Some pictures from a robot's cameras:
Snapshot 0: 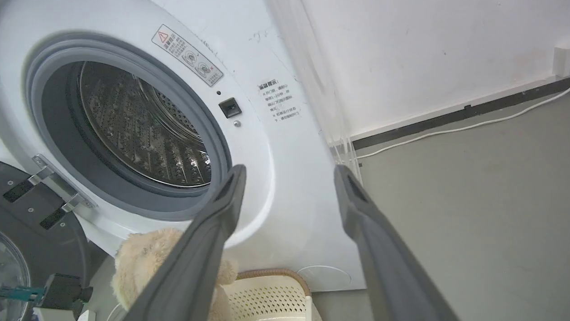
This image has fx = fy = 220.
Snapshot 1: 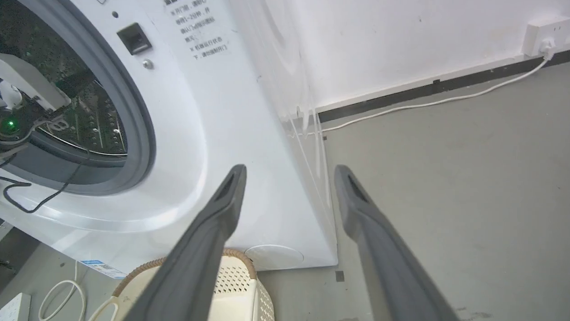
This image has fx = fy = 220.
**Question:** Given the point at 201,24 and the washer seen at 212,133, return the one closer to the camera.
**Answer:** point at 201,24

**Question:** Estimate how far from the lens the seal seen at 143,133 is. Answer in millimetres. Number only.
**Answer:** 260

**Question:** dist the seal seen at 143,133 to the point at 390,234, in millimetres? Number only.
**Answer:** 281

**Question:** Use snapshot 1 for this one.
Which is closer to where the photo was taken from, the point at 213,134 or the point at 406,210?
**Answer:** point at 213,134

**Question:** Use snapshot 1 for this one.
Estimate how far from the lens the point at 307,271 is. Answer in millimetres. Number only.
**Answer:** 477

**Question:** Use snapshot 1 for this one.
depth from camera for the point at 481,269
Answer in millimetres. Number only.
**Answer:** 381

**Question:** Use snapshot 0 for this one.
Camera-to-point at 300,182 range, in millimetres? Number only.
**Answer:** 310

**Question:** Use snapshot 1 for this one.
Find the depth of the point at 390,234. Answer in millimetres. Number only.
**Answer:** 74

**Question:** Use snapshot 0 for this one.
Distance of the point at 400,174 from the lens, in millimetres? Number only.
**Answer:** 705

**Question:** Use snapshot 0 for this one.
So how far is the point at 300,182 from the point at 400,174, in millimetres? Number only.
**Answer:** 524

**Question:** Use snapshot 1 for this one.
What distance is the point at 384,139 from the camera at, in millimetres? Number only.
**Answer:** 677

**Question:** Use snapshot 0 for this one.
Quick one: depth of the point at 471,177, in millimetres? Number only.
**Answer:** 592

